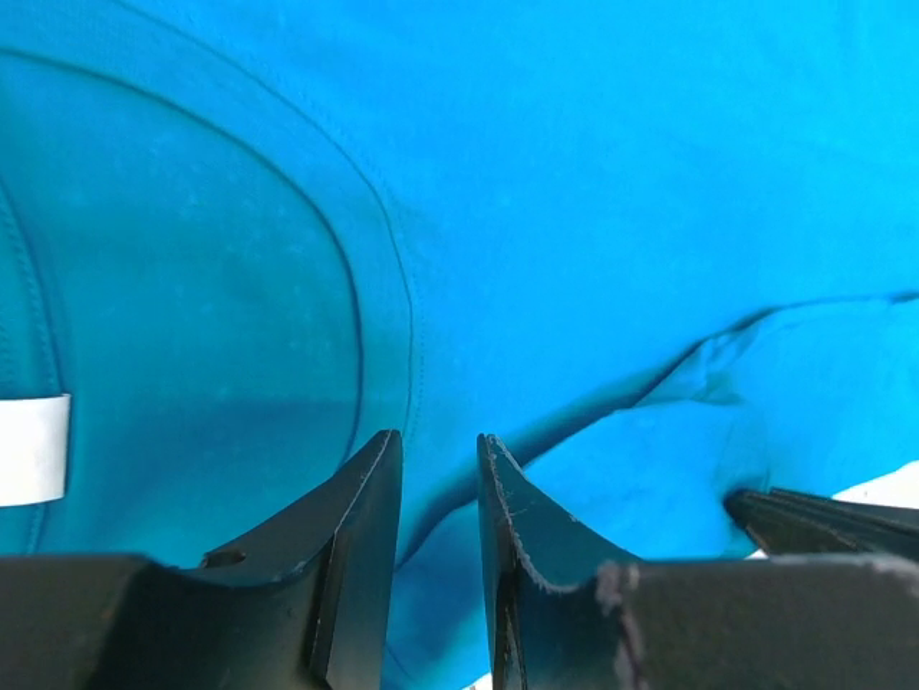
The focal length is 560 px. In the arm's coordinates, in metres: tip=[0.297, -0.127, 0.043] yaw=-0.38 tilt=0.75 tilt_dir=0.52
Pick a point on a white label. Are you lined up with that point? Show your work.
White label: at (33, 424)
Spot straight below the gripper: (387, 401)
Offset right in the picture ≈ -0.088 m
Offset up in the picture ≈ 0.012 m (as if seen from straight overhead; perspective puts the point's pixel below the landing spot)
Picture right, in the arm's axes = (cos(yaw), sin(yaw)) = (cos(-0.38), sin(-0.38)) = (0.929, -0.371)
Picture up, in the arm's axes = (-sin(yaw), cos(yaw)) = (0.371, 0.929)
Move = offset right · picture right + offset up · picture up = -0.088 · (0.929, -0.371) + 0.012 · (0.371, 0.929) = (-0.077, 0.044) m
Goal = tip + move = (0.297, -0.127) + (-0.077, 0.044) = (0.220, -0.083) m
Distance to move = √((-0.077)² + 0.044²) = 0.089 m
Lined up (within 0.02 m)? 0.089 ≥ 0.02, so no
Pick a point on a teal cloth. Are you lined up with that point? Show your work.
Teal cloth: at (302, 229)
Spot straight below the gripper: (387, 401)
Offset right in the picture ≈ -0.022 m
Offset up in the picture ≈ 0.053 m
Picture right, in the arm's axes = (cos(yaw), sin(yaw)) = (cos(-0.38), sin(-0.38)) = (0.929, -0.371)
Picture up, in the arm's axes = (-sin(yaw), cos(yaw)) = (0.371, 0.929)
Move = offset right · picture right + offset up · picture up = -0.022 · (0.929, -0.371) + 0.053 · (0.371, 0.929) = (-0.001, 0.057) m
Goal = tip + move = (0.297, -0.127) + (-0.001, 0.057) = (0.296, -0.070) m
Distance to move = √((-0.001)² + 0.057²) = 0.057 m
Lined up (within 0.02 m)? 0.057 ≥ 0.02, so no
